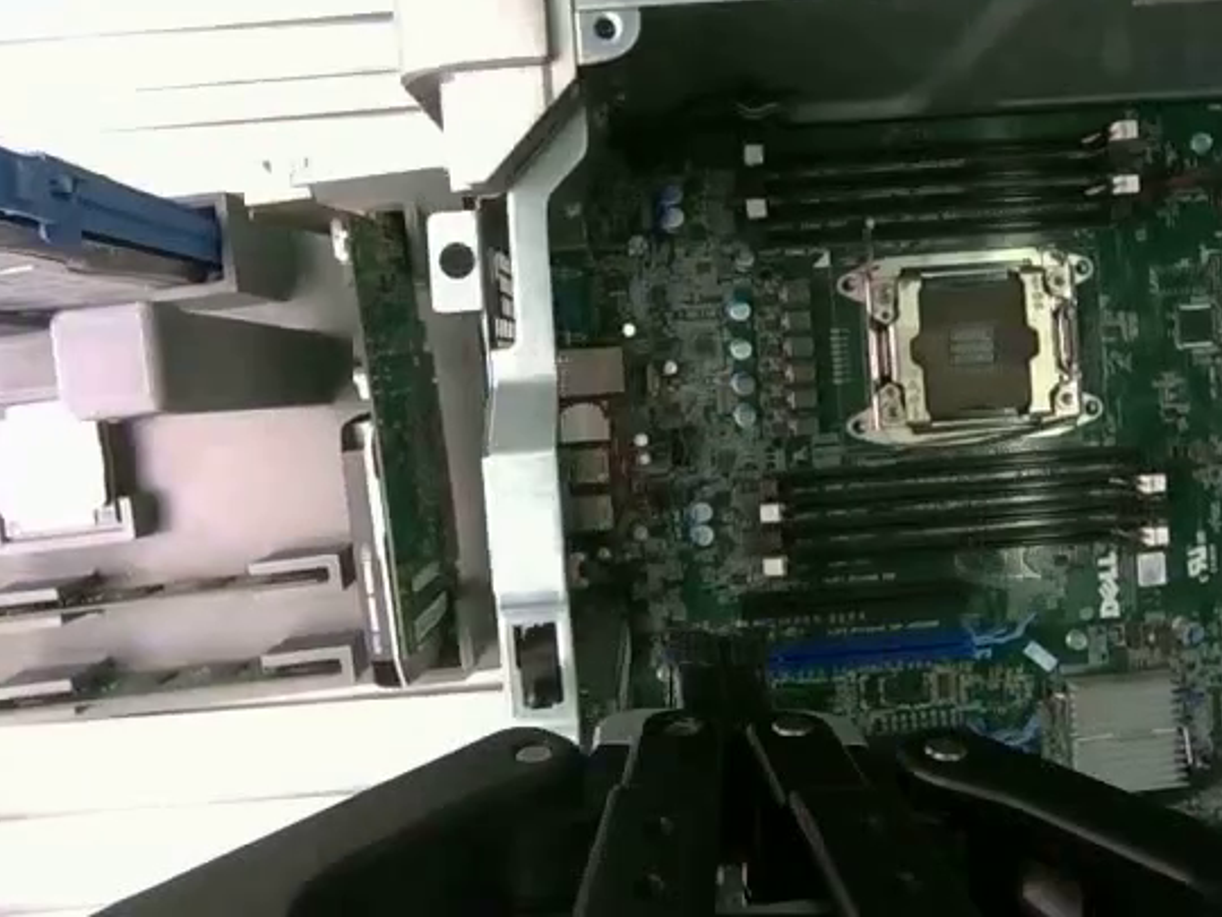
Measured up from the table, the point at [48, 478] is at 0.021 m.
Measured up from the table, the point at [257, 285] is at 0.026 m.
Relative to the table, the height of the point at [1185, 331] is 0.000 m.
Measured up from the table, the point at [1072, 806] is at 0.276 m.
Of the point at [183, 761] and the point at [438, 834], the point at [438, 834] is higher.
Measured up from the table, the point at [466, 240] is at 0.146 m.
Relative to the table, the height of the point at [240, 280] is 0.037 m.
